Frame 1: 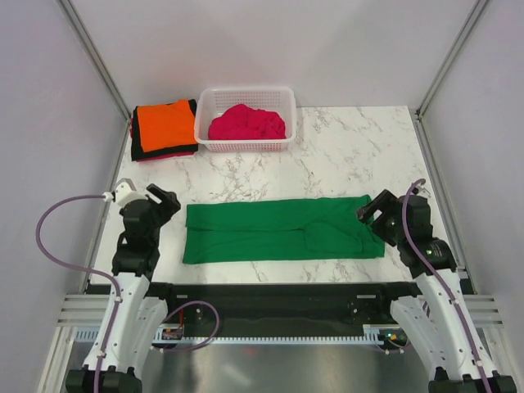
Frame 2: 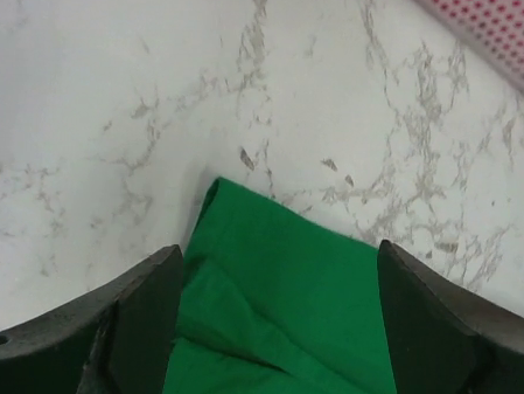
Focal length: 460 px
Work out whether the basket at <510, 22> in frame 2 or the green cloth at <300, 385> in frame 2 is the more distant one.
basket
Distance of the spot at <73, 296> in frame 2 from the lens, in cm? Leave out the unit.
24
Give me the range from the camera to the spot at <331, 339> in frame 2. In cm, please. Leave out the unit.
30
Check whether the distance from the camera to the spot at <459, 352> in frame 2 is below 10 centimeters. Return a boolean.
true
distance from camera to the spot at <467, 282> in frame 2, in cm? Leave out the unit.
37
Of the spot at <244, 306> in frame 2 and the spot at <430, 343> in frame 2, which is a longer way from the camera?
spot at <244, 306> in frame 2
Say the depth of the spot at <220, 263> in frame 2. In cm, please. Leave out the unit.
28
